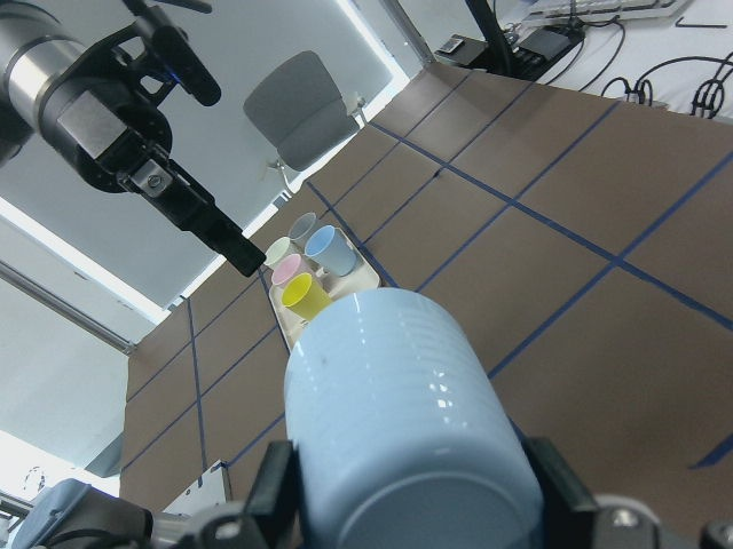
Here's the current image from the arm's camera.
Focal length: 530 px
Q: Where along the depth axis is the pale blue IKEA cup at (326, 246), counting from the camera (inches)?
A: The pale blue IKEA cup at (326, 246) sits about 39.6 in away.
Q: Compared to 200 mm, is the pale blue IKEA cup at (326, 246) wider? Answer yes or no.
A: No.
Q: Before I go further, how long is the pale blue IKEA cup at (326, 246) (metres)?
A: My estimate is 0.109 m.
